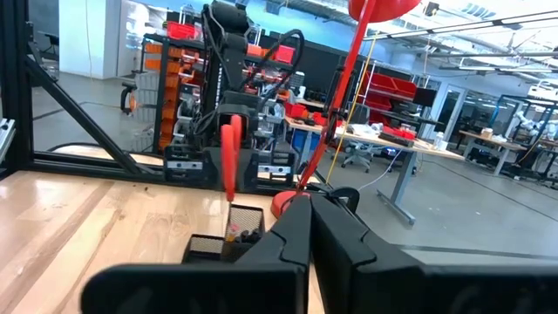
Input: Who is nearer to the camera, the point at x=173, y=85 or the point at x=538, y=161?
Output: the point at x=173, y=85
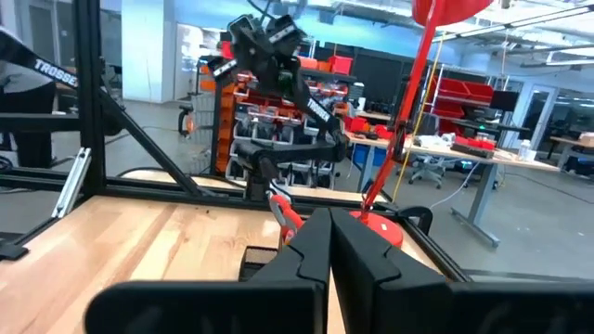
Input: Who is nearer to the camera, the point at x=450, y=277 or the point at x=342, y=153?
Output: the point at x=450, y=277
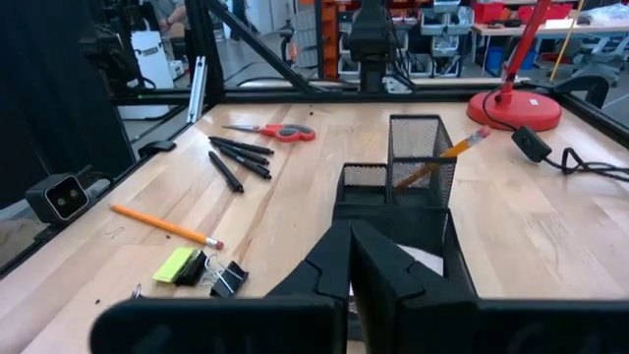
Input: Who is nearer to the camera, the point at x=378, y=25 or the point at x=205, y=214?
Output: the point at x=205, y=214
